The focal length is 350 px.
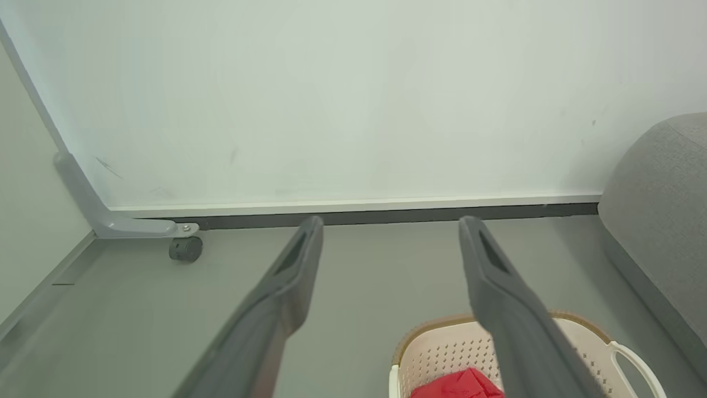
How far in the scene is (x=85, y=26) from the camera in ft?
1.935

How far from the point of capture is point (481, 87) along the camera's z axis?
2.088ft

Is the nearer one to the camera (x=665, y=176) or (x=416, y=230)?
(x=665, y=176)

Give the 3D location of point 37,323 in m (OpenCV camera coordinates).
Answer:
(-0.563, 0.222, 0.625)

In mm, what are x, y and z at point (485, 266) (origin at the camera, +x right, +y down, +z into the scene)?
(35, 18, 87)

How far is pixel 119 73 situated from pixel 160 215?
0.964 ft

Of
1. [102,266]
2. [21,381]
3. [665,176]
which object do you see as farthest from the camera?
[102,266]

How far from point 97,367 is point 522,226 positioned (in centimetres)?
87.7

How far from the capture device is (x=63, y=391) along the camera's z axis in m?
0.528

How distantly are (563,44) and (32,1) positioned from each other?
2.931 ft

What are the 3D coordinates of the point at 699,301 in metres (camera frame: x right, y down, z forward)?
(0.505, 0.149, 0.420)

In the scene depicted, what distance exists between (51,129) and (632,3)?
1.043 m

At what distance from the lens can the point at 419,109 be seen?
0.661 metres

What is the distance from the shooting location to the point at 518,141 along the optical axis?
694mm

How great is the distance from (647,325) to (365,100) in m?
0.673

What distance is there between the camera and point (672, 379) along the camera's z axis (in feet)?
1.525

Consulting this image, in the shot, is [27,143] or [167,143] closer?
[27,143]

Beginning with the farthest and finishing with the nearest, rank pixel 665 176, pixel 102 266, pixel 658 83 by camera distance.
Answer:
pixel 102 266
pixel 658 83
pixel 665 176

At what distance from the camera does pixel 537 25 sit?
1.887 feet

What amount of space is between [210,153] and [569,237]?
811mm

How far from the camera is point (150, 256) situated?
29.66 inches

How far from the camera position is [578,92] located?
636 millimetres

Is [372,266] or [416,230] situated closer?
[372,266]
